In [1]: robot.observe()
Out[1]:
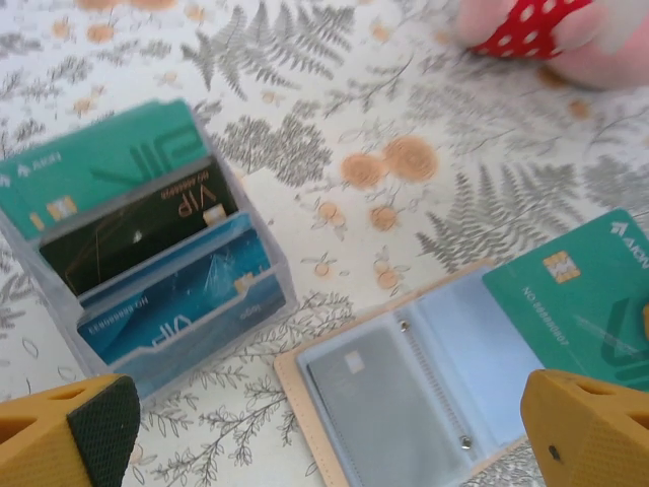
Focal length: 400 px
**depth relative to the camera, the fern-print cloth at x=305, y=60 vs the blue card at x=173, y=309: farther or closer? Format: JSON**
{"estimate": "farther"}

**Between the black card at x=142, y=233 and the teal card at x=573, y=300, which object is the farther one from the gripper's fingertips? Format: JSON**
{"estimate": "black card"}

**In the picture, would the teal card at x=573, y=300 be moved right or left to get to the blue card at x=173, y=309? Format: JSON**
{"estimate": "left"}

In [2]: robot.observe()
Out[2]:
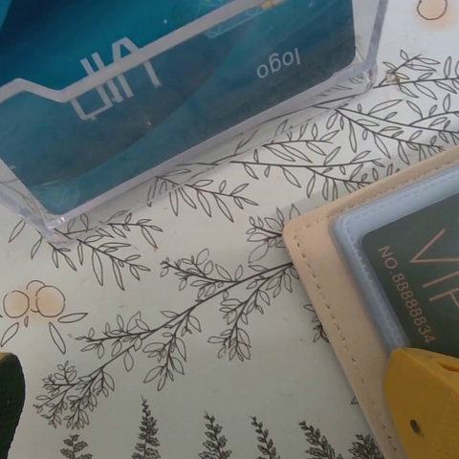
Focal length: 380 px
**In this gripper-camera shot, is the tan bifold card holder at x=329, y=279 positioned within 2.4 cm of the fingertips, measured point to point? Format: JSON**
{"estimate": false}

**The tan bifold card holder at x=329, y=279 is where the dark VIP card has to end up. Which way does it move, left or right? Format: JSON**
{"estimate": "left"}

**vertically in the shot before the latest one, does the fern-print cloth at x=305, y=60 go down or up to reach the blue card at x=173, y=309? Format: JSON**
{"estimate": "down"}

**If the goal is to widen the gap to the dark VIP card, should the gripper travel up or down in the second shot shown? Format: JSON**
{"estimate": "down"}

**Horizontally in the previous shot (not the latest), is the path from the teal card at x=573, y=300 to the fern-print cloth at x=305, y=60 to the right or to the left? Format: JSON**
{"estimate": "left"}

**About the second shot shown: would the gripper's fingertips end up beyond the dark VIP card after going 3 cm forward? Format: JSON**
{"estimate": true}

